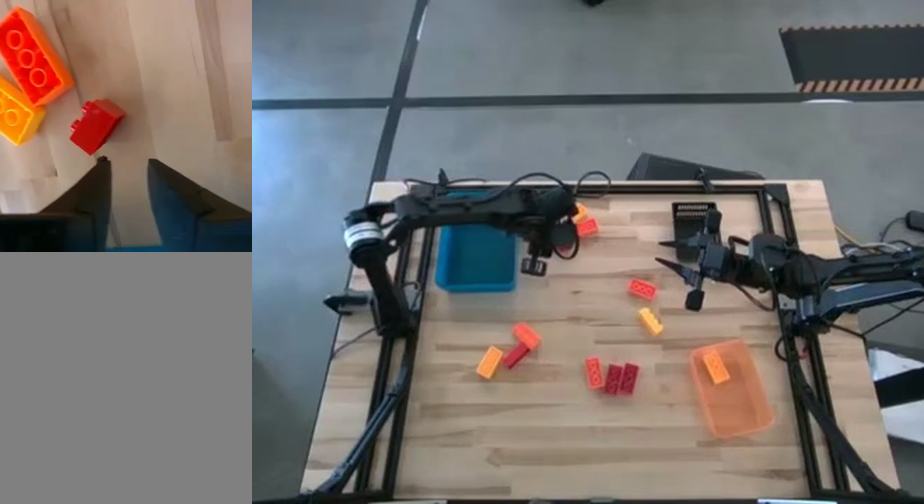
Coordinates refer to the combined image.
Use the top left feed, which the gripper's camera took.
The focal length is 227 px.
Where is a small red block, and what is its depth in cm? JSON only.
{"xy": [97, 125], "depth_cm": 14.7}
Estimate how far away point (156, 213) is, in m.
0.091
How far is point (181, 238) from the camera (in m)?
0.068
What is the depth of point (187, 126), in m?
0.162
